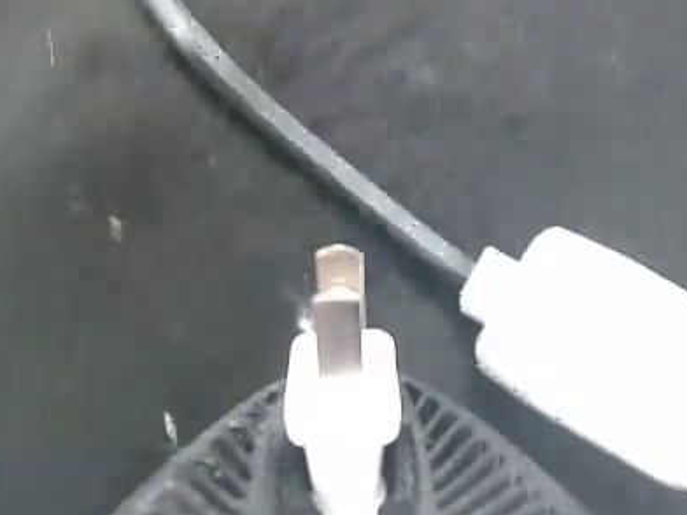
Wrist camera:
<question>Which object has the greater depth, pixel (337, 433) or pixel (56, 333)?</question>
<answer>Pixel (56, 333)</answer>
<question>Tell me the distance from the camera to the white two-prong plug at pixel (340, 347). Answer in cm.</question>
<answer>11.7 centimeters</answer>
<question>what is distance of the white outlet socket at pixel (621, 354) to the camera
Answer in cm.</question>
<answer>14.0 centimeters</answer>
<question>Could you estimate how far pixel (200, 293) is from the camera? Answer in cm.</question>
<answer>16.3 centimeters</answer>
<question>What is the distance between the white outlet socket at pixel (621, 354) and the white two-prong plug at pixel (340, 347), measured point to point? Answer in cm.</question>
<answer>5.6 centimeters</answer>
<question>Estimate how far from the lens pixel (381, 326) is. Answer in cm.</question>
<answer>16.1 centimeters</answer>
<question>I'd like to know the distance between pixel (176, 254) and pixel (493, 72). Answer in cm.</question>
<answer>7.7 centimeters</answer>
<question>Is distance camera to pixel (176, 254) smaller than 10 centimeters?</question>
<answer>No</answer>
